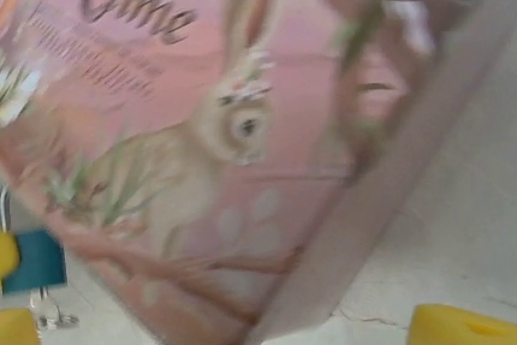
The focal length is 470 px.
Lateral shift needed to align the end effector with the padlock near column 35, row 260?
Options: left by 3 in | right by 3 in

left by 3 in

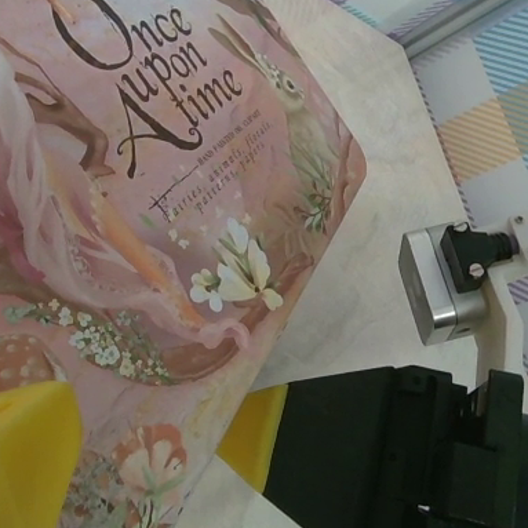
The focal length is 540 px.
Lateral shift needed to align the end effector with the pink picture-printed box near column 88, row 150?
Options: right by 2 in | left by 2 in

left by 2 in

